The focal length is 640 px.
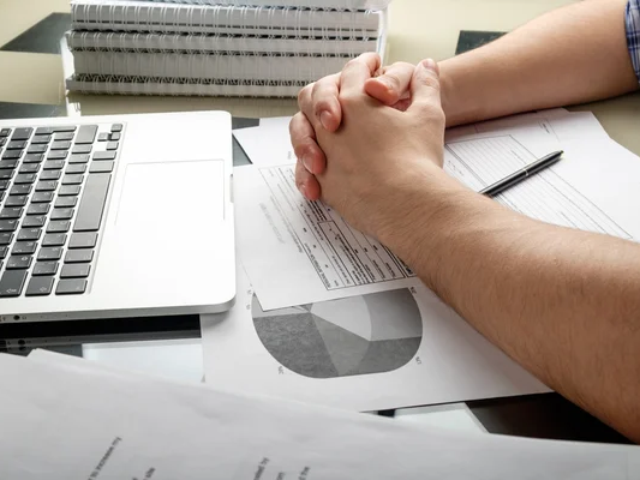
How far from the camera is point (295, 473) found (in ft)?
1.20

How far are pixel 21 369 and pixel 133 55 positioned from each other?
54 cm

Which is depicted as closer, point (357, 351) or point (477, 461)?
point (477, 461)

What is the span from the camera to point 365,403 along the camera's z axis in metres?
0.45

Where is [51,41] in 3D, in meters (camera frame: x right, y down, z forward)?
(-0.43, -0.32, 1.01)

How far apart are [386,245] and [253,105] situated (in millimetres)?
364

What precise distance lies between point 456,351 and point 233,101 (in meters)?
0.52

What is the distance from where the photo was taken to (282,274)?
0.57 meters

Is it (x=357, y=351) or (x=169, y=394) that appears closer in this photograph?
(x=169, y=394)

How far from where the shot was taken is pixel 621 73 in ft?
2.78

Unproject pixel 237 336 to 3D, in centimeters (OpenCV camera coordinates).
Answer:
(-7, 8, 51)

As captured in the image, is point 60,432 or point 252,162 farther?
point 252,162

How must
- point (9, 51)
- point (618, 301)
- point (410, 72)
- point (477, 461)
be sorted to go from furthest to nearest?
point (9, 51) → point (410, 72) → point (618, 301) → point (477, 461)

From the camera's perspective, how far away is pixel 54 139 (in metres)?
0.70

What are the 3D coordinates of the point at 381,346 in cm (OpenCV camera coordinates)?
(5, 8, 50)

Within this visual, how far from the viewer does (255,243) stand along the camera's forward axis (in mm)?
608

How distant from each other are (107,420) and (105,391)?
2cm

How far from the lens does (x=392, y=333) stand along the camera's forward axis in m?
0.51

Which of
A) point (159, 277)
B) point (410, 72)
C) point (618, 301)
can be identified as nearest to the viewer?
point (618, 301)

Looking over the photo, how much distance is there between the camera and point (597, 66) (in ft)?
2.73

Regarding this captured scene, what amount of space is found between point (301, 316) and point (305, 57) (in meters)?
0.45

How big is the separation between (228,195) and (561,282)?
327 mm

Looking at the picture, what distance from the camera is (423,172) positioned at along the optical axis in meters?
0.62
